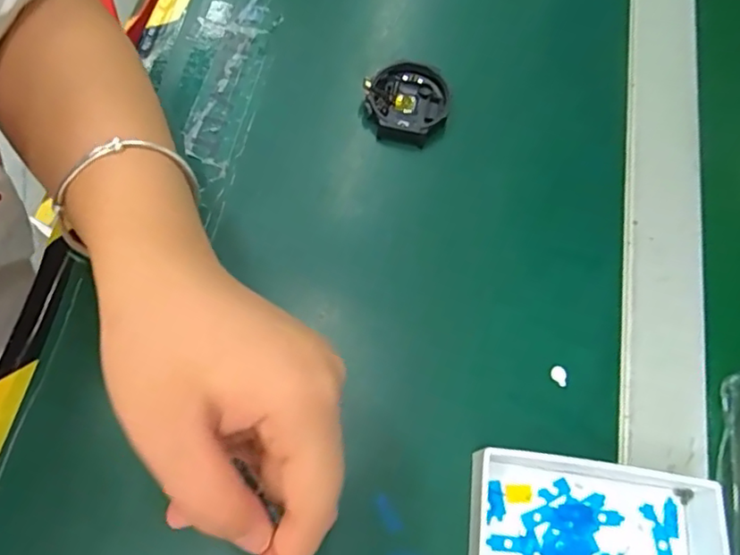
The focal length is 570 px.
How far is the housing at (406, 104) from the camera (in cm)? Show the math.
Opposite edges: (362, 104), (449, 104)
Actual size ≈ 5.1 cm
Size in the image = 449 - 362 = 87 px
Depth = focal length · actual size / size in the image = 570 · 5.1 / 87 = 33.4 cm
